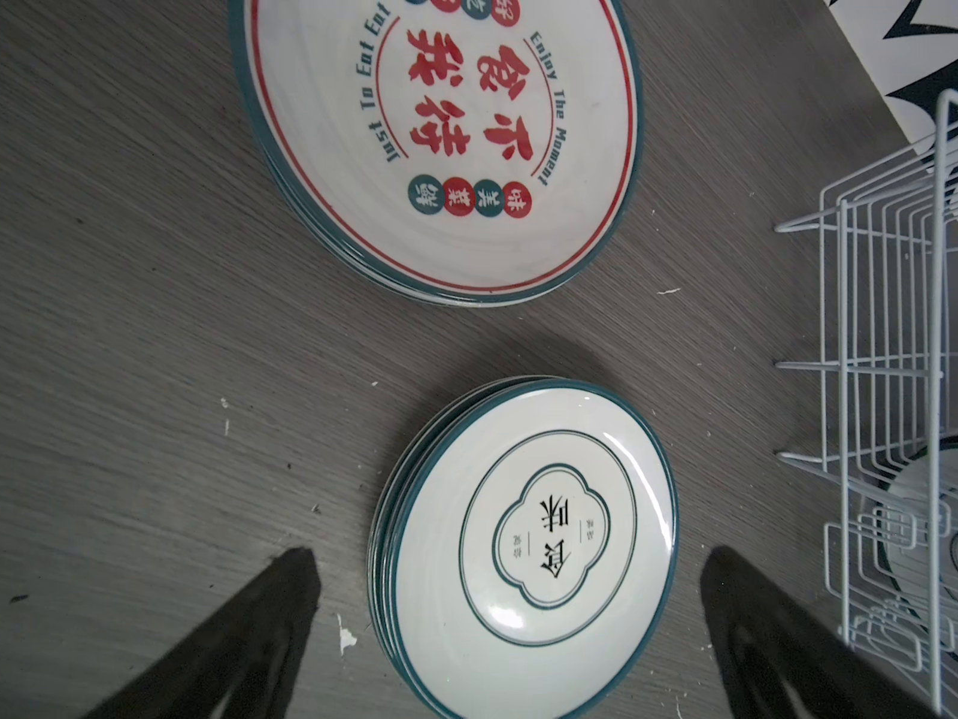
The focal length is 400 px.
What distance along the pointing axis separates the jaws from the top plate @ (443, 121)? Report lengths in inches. 6.3 inches
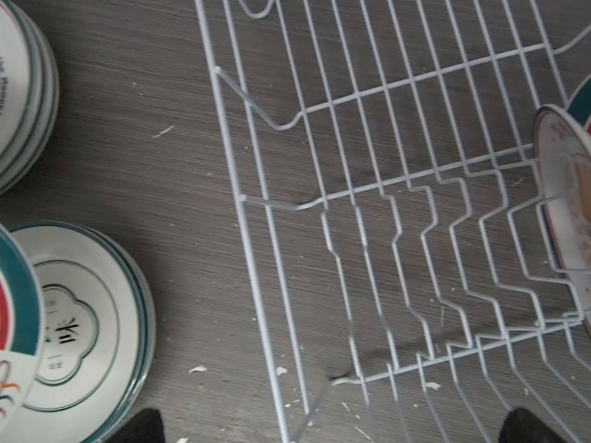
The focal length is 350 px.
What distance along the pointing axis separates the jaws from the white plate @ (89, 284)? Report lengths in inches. 7.3 inches
